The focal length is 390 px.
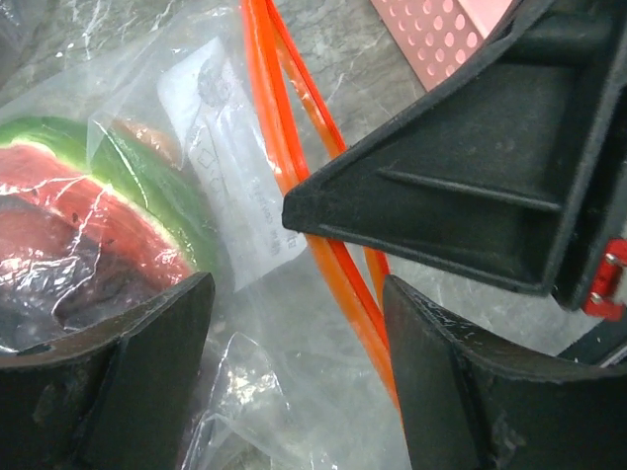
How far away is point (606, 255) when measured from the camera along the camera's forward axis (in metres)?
0.087

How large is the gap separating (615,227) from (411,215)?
0.050 m

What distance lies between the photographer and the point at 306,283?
0.850 feet

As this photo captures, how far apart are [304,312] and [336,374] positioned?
4.5 cm

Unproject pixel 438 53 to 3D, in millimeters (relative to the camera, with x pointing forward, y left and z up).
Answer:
(283, -92, 133)

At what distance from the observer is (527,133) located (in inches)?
4.02

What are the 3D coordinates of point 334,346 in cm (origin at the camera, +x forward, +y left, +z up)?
(25.1, -1.4, -7.2)

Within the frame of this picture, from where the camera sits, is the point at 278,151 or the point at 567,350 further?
the point at 567,350

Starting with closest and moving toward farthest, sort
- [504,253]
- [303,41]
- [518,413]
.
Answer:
[518,413] → [504,253] → [303,41]

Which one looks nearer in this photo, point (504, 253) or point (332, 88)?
point (504, 253)

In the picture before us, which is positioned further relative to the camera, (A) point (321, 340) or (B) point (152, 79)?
(B) point (152, 79)

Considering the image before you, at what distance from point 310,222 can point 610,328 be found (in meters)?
0.293

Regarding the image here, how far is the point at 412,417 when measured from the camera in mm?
115

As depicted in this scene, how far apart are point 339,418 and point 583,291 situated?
187 millimetres

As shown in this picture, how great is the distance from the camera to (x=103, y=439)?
75 millimetres

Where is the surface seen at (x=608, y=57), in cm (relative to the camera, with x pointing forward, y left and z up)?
(8.5, -6.5, 3.9)

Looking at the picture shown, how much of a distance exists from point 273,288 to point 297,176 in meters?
0.136

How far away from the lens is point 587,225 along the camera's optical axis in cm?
9.1

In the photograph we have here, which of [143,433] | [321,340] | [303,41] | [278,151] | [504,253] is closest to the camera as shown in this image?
[143,433]

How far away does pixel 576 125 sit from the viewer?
92 mm

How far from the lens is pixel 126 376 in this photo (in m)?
0.083

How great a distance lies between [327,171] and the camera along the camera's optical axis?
4.72 inches

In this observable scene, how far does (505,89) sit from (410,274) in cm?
18.7
